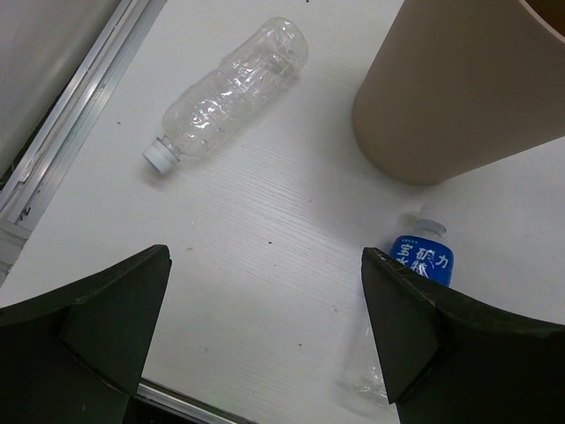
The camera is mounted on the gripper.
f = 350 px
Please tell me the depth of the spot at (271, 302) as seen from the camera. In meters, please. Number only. 0.369
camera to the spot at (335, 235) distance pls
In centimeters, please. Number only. 39.0
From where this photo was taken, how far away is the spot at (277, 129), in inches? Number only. 16.0
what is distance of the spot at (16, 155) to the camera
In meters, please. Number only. 0.394
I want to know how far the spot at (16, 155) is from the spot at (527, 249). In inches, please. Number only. 24.1
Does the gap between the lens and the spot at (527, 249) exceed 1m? nope
